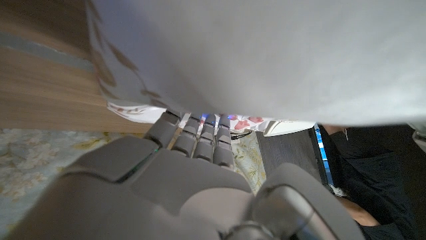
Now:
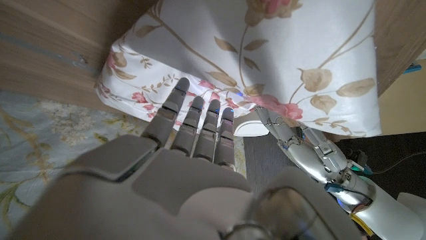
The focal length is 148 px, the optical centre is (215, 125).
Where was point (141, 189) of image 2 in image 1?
on the gripper
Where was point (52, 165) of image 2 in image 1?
out of view
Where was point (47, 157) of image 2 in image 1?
out of view
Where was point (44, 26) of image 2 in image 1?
out of view
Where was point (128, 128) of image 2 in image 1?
hidden
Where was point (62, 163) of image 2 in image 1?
out of view
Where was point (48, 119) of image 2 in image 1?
out of view
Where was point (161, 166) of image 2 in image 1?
on the gripper
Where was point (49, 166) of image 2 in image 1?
out of view
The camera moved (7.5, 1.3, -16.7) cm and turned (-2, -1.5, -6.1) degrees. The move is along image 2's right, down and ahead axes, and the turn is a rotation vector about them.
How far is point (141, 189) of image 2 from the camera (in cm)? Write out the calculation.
Same point in image 1: it moves with the camera, so can't triangulate
Depth ≈ 5.4 cm
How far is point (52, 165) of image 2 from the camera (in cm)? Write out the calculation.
Same point in image 1: out of view, so can't triangulate
Depth ≈ 38.7 cm
